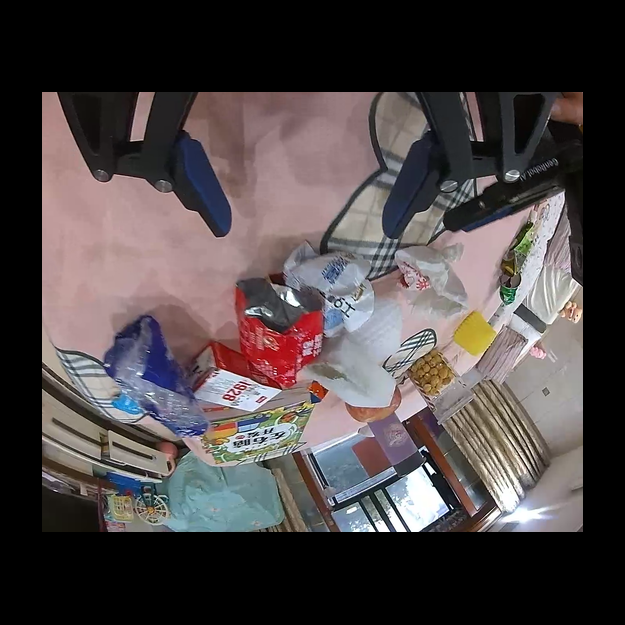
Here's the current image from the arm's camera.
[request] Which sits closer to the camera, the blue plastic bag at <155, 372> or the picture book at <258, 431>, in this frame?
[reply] The blue plastic bag is in front.
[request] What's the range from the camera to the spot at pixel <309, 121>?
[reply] Approximately 10.6 cm.
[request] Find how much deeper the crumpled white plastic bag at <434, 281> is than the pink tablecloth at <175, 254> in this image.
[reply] 6.2 cm behind.
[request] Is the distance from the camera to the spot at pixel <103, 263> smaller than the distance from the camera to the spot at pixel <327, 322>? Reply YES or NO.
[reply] YES
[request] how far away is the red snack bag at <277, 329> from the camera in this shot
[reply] Depth: 14.3 cm.
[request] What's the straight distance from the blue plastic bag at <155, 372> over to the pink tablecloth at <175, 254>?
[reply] About 7.8 cm.
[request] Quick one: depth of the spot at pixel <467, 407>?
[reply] Looks like 213.5 cm.
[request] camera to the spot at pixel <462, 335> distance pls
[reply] 44.0 cm, roughly.
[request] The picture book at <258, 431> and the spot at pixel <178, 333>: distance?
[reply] Somewhere around 21.2 cm.
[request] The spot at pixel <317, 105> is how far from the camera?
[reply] Approximately 10.0 cm.
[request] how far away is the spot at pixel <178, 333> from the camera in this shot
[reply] Around 17.3 cm.
